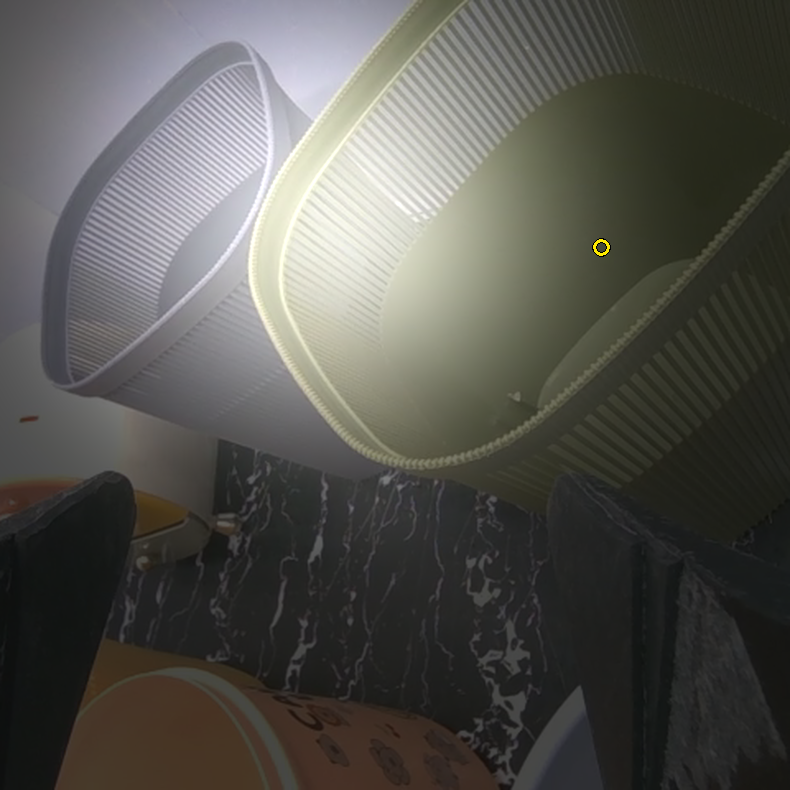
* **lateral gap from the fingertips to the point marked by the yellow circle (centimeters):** right 17.3
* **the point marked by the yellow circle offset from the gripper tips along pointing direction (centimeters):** 32.2
